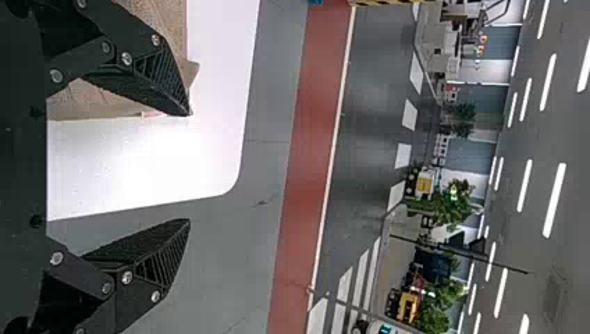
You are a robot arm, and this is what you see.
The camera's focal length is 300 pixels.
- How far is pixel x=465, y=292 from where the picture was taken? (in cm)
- 1176.7 cm.
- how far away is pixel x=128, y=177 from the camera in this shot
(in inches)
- 12.4 in.
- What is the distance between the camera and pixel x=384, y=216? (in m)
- 6.354 m.
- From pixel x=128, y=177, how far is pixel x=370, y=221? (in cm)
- 520.8 cm.
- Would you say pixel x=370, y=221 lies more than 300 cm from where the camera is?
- Yes.
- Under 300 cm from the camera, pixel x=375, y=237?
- No.
